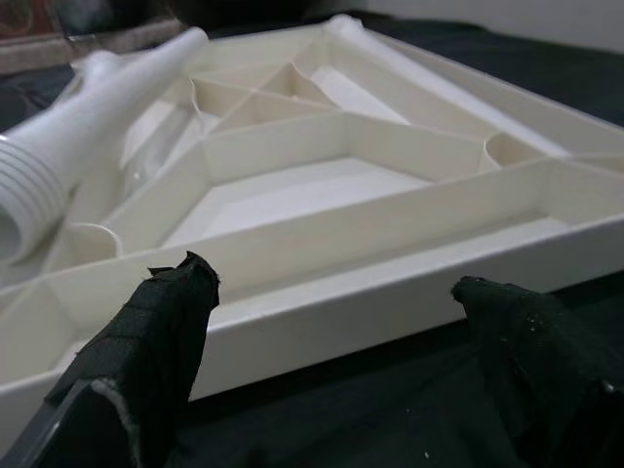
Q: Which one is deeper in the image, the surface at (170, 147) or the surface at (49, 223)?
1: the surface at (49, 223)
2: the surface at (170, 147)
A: 2
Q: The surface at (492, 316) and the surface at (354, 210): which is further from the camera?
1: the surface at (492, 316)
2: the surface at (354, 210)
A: 2
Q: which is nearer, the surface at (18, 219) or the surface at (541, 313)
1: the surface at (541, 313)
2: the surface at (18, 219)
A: 1
